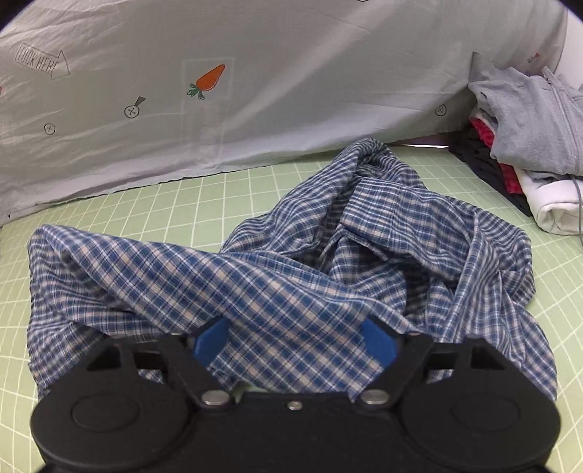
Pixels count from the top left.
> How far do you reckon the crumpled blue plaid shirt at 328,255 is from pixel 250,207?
0.158 m
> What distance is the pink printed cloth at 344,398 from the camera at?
There isn't a pink printed cloth in this view.
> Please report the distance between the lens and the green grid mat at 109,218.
0.343 m
